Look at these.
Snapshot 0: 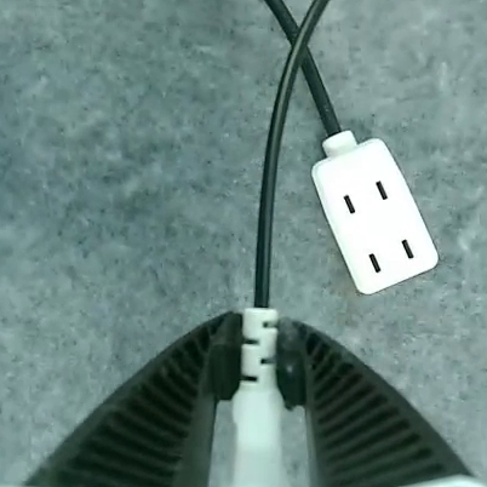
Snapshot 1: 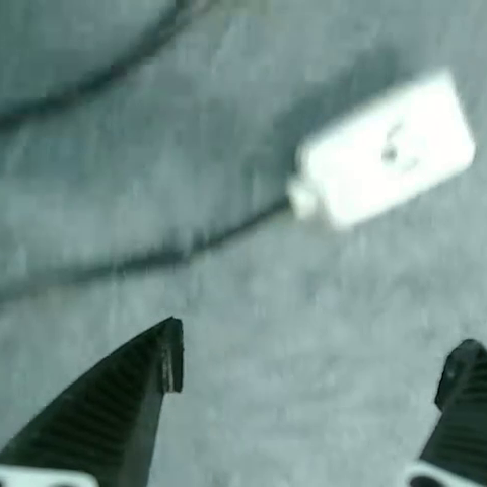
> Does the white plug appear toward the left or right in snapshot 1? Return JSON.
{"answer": "right"}
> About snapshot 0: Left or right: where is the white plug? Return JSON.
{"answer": "right"}
